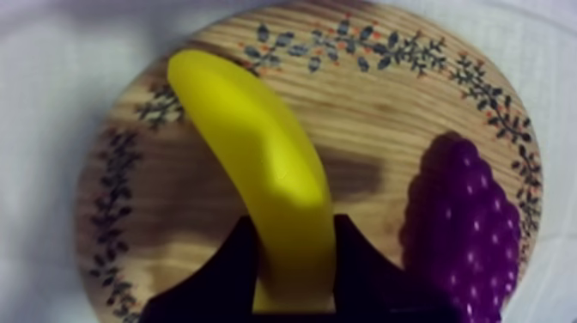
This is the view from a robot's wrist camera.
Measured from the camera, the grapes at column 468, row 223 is 15.5 cm away.
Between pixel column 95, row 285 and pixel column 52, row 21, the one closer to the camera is pixel column 52, row 21.
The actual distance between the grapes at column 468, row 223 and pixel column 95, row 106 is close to 21.1 cm.
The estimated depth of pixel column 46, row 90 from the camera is 15.1 cm.
